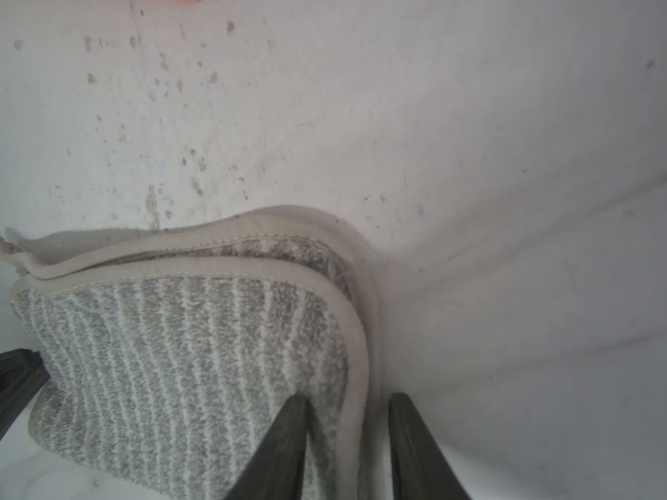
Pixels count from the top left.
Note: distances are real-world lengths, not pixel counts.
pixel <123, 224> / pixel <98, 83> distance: 5.8 centimeters
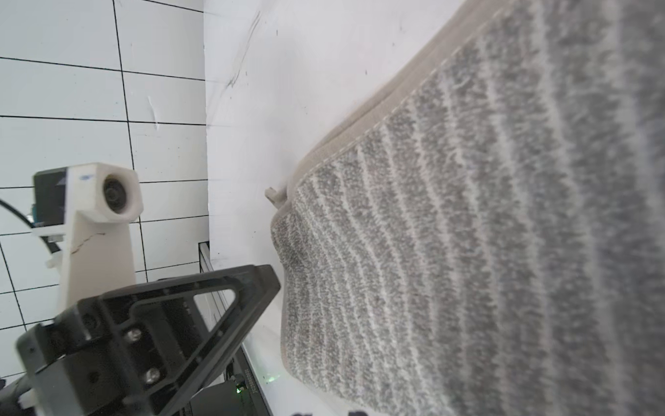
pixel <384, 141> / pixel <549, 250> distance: 6.6 centimeters
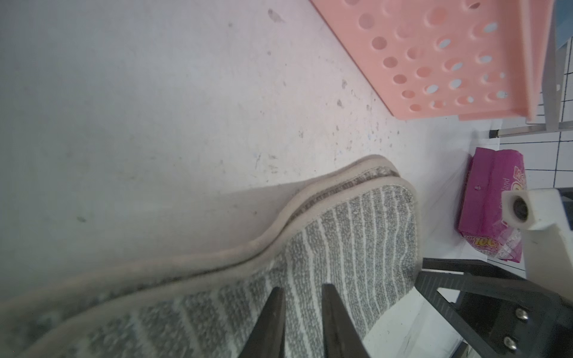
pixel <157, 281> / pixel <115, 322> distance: 1.5 centimeters
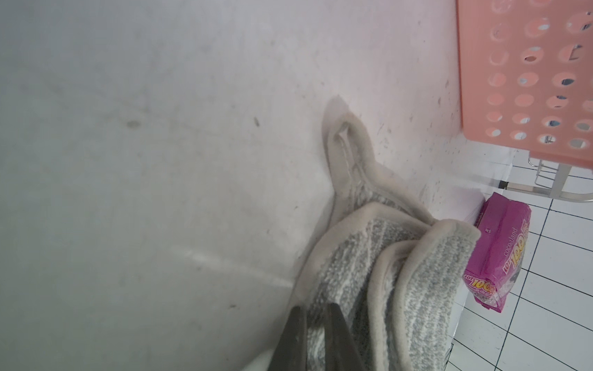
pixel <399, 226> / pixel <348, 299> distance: 4.1 centimeters
